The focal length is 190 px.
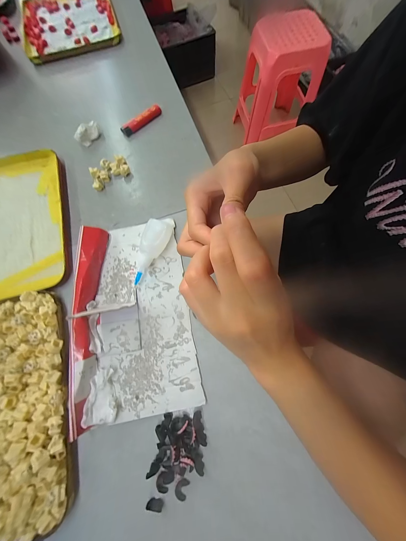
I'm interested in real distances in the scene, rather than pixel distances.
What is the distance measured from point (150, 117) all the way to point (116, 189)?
0.15 meters

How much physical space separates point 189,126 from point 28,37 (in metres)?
0.43

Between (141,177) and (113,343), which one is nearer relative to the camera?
(113,343)

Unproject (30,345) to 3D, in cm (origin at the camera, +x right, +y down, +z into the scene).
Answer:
(-19.7, 8.5, 21.9)

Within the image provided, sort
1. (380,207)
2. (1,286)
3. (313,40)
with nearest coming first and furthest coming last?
(380,207), (1,286), (313,40)

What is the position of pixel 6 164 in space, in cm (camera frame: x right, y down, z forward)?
(-31.8, -17.2, 31.1)

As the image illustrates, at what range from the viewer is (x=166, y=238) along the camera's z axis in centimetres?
25.8

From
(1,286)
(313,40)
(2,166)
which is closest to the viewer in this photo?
(1,286)

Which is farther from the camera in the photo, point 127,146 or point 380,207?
point 127,146

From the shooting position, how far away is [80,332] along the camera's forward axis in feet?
0.70

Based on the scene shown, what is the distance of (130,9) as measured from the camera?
1.865 ft

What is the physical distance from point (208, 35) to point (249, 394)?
2.01 metres

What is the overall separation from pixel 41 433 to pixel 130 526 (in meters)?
0.12

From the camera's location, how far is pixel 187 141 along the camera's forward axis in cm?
33.0

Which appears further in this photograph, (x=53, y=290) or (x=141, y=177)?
(x=141, y=177)

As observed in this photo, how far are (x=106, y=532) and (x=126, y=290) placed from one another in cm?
23.5

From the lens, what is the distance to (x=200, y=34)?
4.140 feet

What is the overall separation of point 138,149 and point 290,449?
0.46 metres

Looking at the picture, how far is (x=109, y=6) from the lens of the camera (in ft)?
1.42

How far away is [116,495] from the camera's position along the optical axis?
19.4 cm

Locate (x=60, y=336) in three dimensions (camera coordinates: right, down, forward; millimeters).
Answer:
(-170, 79, 229)

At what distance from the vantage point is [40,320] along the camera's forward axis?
234 millimetres

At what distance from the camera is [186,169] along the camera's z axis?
0.31 m
